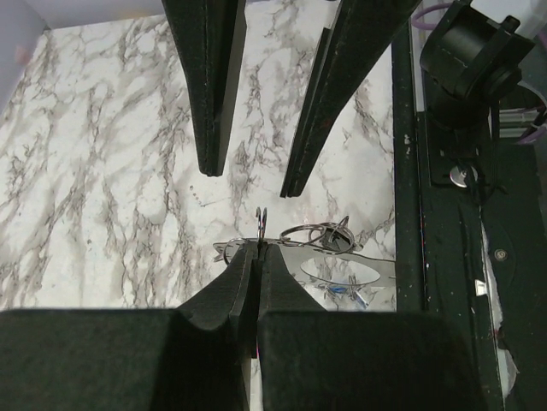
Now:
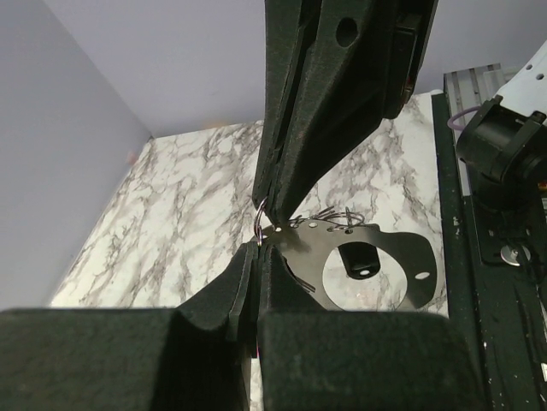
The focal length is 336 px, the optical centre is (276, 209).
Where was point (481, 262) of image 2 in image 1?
[430, 183]
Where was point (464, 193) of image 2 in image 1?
[418, 109]
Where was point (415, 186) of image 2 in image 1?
[368, 99]
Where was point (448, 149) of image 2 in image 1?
[404, 57]
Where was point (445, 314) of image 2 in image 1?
[393, 238]
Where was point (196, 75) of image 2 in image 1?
out of view
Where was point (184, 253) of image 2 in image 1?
[106, 177]
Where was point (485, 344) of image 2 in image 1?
[427, 265]
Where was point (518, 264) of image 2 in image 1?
[465, 185]
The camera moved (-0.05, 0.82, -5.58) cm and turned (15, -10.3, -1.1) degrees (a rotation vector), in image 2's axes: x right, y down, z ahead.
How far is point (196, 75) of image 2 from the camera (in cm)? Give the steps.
In image 1: out of view, so can't triangulate
Depth by eye ≈ 75.7 cm
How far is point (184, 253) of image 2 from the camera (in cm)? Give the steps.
In image 1: (106, 177)
Lens distortion: small
Corrected for the turn = (106, 177) rotated by (-15, 10.3, 1.1) degrees = (175, 262)
Parallax in x = 175 - 184 = -9 px, too small to triangulate
Depth by eye ≈ 60.4 cm
